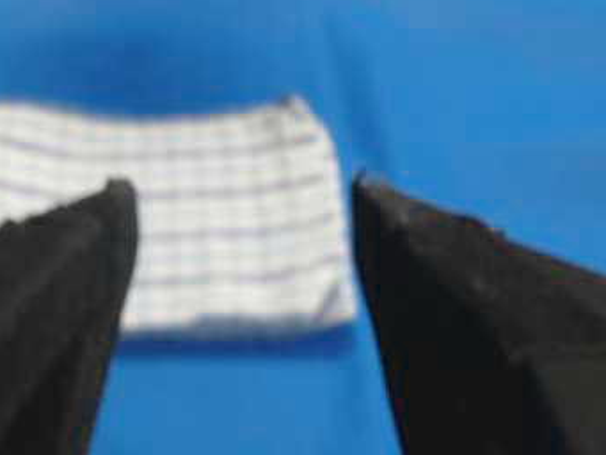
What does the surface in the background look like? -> It is a bright blue surface with some darker, shadowy areas.
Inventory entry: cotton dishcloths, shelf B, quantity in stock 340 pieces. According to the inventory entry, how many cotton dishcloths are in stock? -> There are 340 pieces in stock.
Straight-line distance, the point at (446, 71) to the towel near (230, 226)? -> 173 mm
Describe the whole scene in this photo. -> A pale cloth with thin dark lines lies on a bright blue surface. Two dark gripper fingers reach in from the left and right sides. The image is quite blurry.
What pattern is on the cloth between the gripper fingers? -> A checked grid of thin lines
